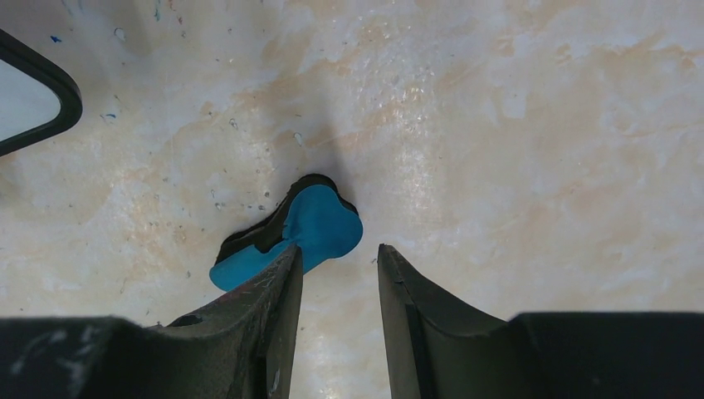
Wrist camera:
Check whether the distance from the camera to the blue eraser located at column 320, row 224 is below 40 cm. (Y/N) Y.
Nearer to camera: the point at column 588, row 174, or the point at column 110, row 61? The point at column 110, row 61.
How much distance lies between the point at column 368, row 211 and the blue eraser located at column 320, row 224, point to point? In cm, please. 2.9 cm.
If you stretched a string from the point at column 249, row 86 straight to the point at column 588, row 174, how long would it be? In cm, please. 17.7 cm.
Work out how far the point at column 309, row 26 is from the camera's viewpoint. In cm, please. 15.4 cm.
